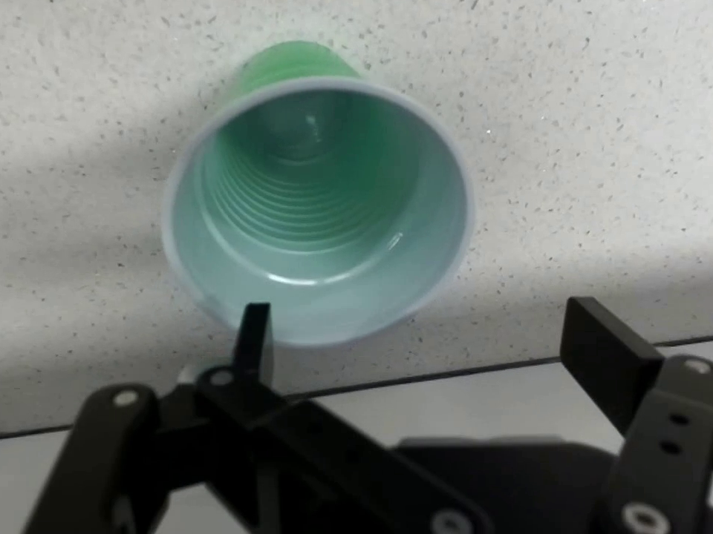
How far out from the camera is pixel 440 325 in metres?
0.353

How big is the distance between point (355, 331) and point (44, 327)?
0.220m

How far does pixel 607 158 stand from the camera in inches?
11.78

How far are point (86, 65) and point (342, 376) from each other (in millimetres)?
239

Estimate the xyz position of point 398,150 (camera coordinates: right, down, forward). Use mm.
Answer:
(16, -44, 206)

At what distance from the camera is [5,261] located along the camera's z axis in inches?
10.98

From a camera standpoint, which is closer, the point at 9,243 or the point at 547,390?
the point at 9,243

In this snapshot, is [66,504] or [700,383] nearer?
[66,504]

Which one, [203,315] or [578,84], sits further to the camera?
[203,315]

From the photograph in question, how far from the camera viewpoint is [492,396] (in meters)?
0.366

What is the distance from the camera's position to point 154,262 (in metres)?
0.293

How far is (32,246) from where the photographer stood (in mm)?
276

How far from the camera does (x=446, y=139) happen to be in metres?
0.147

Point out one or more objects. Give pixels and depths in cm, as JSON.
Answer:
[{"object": "upright green cup", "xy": [312, 170], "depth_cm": 25.8}]

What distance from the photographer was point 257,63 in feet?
0.719

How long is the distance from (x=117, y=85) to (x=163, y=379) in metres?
0.190

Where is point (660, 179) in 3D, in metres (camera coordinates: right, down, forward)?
(0.167, -0.048, 0.312)

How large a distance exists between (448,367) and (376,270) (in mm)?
195
